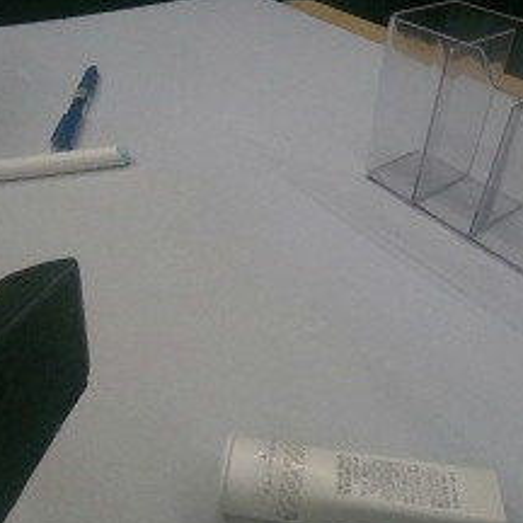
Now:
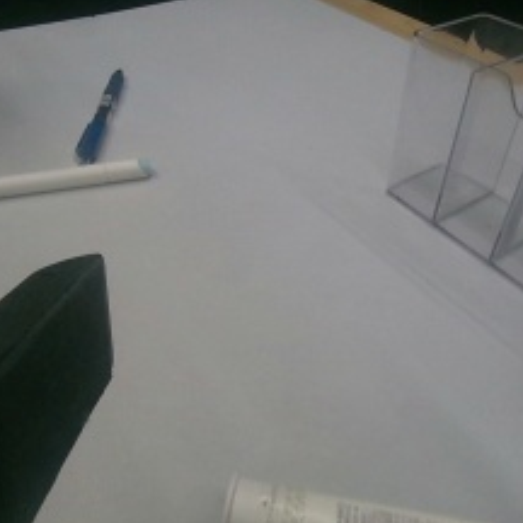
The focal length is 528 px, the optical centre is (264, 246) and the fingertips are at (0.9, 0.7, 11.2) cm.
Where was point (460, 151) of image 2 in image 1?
[435, 138]
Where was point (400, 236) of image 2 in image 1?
[381, 217]
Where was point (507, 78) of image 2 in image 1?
[481, 55]
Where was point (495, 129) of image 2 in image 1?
[467, 117]
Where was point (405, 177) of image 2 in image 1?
[383, 163]
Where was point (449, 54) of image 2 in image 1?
[424, 36]
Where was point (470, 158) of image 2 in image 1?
[445, 145]
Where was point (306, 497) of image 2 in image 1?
[305, 450]
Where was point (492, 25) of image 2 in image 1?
[463, 10]
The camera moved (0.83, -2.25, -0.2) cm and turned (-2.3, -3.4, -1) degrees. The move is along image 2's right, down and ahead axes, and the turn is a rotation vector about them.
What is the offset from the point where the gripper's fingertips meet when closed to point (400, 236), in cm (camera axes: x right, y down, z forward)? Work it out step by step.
Match in image 1: (381, 217)
Lens distortion: small
Corrected for the turn = (381, 217) rotated by (2.3, 3.4, 1) degrees = (415, 197)
Parallax in y = 197 - 236 = -39 px
Pixels from centre = 197 - 246 = -49 px
Depth = (focal length × move down - pixels from centre × move ahead) / parallax = (528 × (-2.25) - (-49) × (-0.2)) / (-39) = (-1188 - 9.8) / (-39) = -1197.8 / (-39) = 30.7 cm
Right of the camera = (x - centre x) × depth / focal length = (400 - 264) × 30.7 / 528 = 7.9 cm
Down from the camera = (y - centre y) × depth / focal length = (236 - 246) × 30.7 / 528 = -0.6 cm
From the fingertips = (right, down, depth) - fingertips = (7.9, -0.6, 30.7) - (0.9, 0.7, 11.2) = (7.0, -1.3, 19.5) cm
Between the fingers? no
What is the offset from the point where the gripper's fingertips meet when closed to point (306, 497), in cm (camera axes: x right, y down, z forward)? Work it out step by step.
Match in image 1: (305, 450)
Lens distortion: small
Corrected for the turn = (305, 450) rotated by (2.3, 3.4, 1) degrees = (333, 428)
Parallax in y = 428 - 497 = -69 px
Pixels from centre = 428 - 246 = 182 px
Depth = (focal length × move down - pixels from centre × move ahead) / parallax = (528 × (-2.25) - 182 × (-0.2)) / (-69) = (-1188 - (-36.4)) / (-69) = -1151.6 / (-69) = 16.7 cm
Right of the camera = (x - centre x) × depth / focal length = (306 - 264) × 16.7 / 528 = 1.3 cm
Down from the camera = (y - centre y) × depth / focal length = (497 - 246) × 16.7 / 528 = 7.9 cm
From the fingertips = (right, down, depth) - fingertips = (1.3, 7.9, 16.7) - (0.9, 0.7, 11.2) = (0.4, 7.2, 5.5) cm
Between the fingers? no
